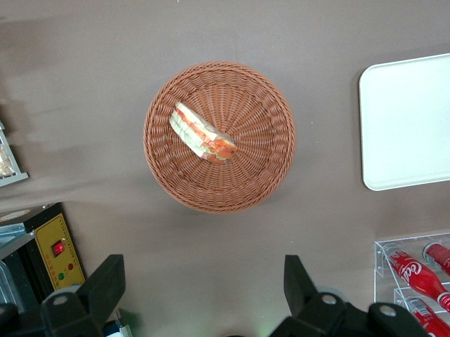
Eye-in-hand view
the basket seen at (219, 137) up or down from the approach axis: up
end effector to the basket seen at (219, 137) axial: 316 millimetres
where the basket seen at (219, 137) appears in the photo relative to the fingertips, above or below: above
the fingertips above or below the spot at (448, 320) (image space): above
